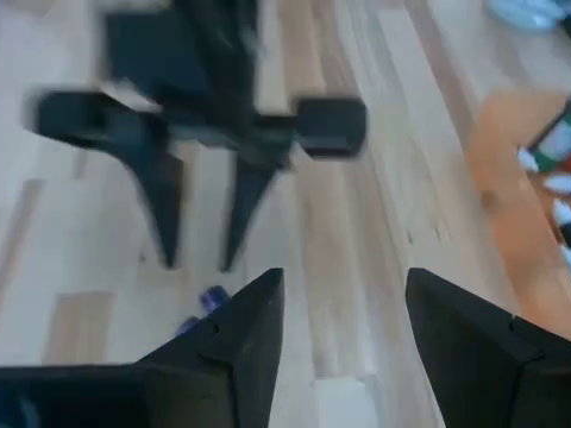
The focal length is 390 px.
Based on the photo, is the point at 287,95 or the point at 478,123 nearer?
the point at 478,123

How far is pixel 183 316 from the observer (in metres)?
0.28

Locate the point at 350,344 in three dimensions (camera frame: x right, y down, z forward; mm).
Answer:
(47, 93, 274)

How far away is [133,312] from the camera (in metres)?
0.28

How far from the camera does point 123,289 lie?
0.28 m

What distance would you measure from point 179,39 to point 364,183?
0.738 ft

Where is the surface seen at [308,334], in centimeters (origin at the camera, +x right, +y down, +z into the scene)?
(1.7, 8.6, 27.6)

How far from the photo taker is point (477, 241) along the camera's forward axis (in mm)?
326

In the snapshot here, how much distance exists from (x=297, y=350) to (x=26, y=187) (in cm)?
25.3

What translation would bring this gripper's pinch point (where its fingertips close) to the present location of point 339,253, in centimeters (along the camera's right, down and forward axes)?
(2.7, 1.3, 20.3)

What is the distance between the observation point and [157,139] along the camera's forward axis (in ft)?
0.74

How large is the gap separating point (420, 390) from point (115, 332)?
21.2 centimetres

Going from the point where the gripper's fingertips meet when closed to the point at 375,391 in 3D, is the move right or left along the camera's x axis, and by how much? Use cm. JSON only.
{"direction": "right", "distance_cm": 4.4}

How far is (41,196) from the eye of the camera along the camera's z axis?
320mm

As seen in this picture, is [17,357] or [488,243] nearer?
[17,357]

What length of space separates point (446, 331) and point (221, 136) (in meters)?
0.18

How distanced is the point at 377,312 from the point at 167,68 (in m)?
0.22

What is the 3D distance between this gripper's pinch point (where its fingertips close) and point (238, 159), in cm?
12.7

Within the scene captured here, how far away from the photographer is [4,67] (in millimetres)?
393

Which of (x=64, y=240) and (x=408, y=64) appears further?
(x=408, y=64)

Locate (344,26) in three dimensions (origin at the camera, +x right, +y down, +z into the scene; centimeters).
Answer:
(7.3, -23.1, 47.4)

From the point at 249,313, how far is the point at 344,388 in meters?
0.21

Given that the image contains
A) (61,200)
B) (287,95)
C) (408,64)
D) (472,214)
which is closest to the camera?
(61,200)

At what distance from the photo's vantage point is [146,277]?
0.29m

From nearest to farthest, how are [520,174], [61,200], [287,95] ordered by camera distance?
1. [520,174]
2. [61,200]
3. [287,95]

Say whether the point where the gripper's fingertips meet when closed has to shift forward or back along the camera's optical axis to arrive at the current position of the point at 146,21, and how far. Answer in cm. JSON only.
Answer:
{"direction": "forward", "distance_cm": 5.5}

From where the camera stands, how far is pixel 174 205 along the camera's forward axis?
0.779 feet
